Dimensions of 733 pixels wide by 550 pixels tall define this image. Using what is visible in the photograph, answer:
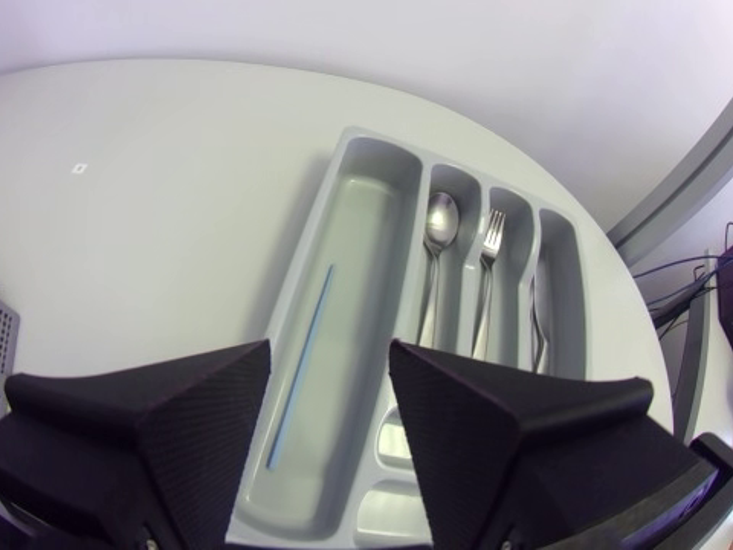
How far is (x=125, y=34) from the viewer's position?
1.211ft

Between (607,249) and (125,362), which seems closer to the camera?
(125,362)

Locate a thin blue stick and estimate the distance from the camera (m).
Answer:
(303,355), 0.262 m

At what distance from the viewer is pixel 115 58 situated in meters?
0.406

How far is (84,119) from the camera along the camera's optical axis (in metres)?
0.317

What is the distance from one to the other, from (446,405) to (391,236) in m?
0.265

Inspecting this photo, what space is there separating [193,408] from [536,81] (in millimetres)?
621

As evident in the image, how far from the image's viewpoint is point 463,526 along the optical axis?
66mm

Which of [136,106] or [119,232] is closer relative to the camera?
[119,232]

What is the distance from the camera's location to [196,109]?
1.205 ft

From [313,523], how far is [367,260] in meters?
0.228

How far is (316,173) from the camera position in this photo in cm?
36.0

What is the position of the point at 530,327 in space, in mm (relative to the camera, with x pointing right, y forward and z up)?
(171, 329, -56)

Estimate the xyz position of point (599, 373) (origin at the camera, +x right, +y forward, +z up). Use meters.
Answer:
(0.279, 0.333, -0.119)

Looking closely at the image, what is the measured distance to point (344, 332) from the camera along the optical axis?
0.282 metres

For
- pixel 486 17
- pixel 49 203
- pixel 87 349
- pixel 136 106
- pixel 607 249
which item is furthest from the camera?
pixel 607 249

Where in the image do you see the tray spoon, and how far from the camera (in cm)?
(437, 229), 34.1 cm

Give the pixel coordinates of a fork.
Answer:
(489, 243)

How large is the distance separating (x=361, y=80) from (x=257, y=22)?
0.191 meters

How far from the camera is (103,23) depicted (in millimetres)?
337
